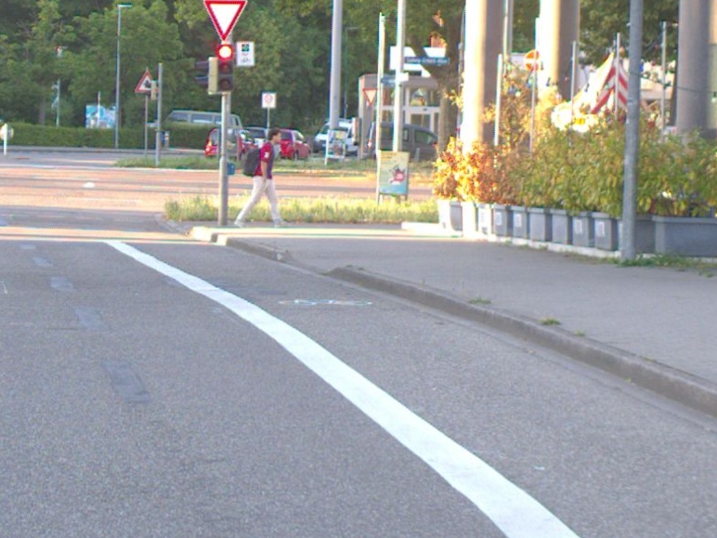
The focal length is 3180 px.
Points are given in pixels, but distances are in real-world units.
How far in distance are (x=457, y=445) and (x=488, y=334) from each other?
751 centimetres

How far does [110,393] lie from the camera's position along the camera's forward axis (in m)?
17.0

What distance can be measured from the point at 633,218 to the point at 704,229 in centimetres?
235

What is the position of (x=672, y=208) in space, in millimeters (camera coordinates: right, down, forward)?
(3429, -660, 35043)

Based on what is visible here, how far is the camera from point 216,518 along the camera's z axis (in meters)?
11.8

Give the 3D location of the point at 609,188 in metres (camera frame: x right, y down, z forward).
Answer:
(2.98, -0.96, 38.08)

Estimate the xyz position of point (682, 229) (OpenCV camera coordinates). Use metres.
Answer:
(3.52, -0.42, 34.96)

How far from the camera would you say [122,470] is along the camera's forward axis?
13.2 metres

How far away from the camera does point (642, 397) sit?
17203 millimetres

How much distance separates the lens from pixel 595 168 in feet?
126

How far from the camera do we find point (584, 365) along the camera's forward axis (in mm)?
19279

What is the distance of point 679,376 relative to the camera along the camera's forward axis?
59.2 ft

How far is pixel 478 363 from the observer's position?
19.4 meters

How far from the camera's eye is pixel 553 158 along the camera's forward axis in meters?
41.5
